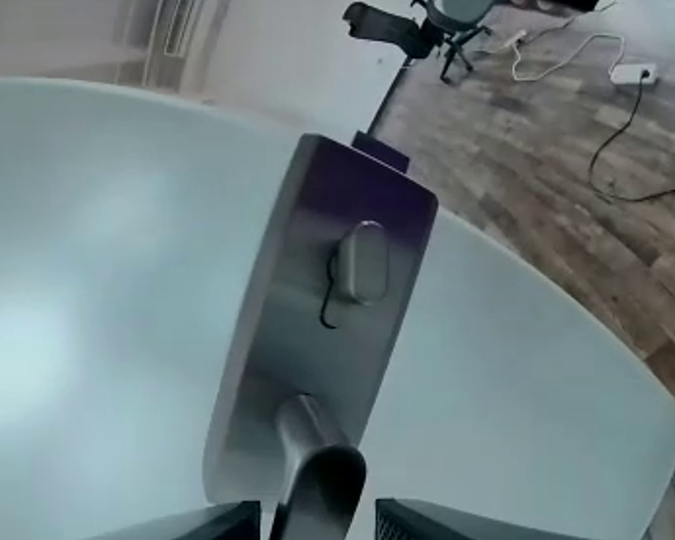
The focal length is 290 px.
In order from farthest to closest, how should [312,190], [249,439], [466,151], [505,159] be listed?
1. [466,151]
2. [505,159]
3. [312,190]
4. [249,439]

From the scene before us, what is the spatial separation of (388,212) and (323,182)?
0.096 feet

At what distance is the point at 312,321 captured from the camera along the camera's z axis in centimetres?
11.0

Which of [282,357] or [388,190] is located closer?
[282,357]

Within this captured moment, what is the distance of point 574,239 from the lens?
41.19 inches

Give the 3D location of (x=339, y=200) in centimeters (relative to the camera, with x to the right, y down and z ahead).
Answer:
(0.1, -2.8, 12.3)

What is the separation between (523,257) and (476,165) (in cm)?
85.5

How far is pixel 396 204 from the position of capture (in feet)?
0.426

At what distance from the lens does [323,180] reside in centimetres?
12.3

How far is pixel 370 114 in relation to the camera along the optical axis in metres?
3.991

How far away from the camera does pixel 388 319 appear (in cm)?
11.9

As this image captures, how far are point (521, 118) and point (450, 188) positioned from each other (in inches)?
24.90

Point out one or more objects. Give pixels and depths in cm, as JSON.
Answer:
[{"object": "lever", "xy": [308, 537], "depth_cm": 6.3}, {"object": "handle plate", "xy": [333, 310], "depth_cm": 11.3}]

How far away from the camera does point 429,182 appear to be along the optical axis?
7.680ft

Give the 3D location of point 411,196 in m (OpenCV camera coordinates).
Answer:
(0.032, -0.033, 0.132)

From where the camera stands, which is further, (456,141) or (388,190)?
(456,141)

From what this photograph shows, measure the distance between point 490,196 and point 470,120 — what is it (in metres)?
0.865

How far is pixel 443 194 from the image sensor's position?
6.874ft
